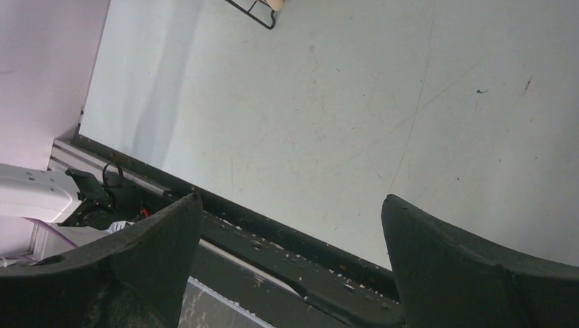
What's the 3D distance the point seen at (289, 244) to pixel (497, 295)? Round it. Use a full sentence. The direct distance between the point seen at (289, 244) and pixel (497, 295) works out to 43 cm.
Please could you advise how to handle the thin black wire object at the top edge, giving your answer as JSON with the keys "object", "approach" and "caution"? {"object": "thin black wire object", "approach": "move the camera to see all of it, then close the fingers gently across a wire section", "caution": "avoid bending the wire or knocking the tan piece beside it"}
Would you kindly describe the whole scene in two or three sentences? A light grey surface with a few scratches and small marks fills most of the view, and a dark strip with rails runs diagonally along its lower edge. Two dark gripper fingers reach in from the bottom, and a white piece of equipment with black cables sits at the left. At the top edge, part of a thin black wire object with a tan piece beside it can be seen.
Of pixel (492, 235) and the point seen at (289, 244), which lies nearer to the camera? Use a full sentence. Out of pixel (492, 235) and the point seen at (289, 244), closest to the camera is pixel (492, 235).
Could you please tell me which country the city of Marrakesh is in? Morocco
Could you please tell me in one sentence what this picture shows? It shows a pale, scuffed flat surface seen from above, with two dark gripper fingers at the bottom and part of a wire object at the top edge.
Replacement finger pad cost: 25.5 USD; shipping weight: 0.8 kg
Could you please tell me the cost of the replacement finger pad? The replacement finger pad costs 25.5 USD.
